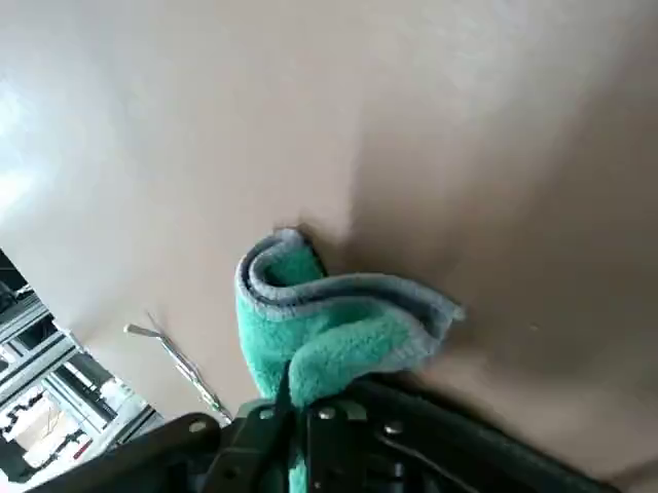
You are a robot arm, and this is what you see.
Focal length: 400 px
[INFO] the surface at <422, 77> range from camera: 8.4 cm
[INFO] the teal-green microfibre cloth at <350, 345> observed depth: 11.9 cm
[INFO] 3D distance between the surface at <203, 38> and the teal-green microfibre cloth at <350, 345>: 9.8 cm
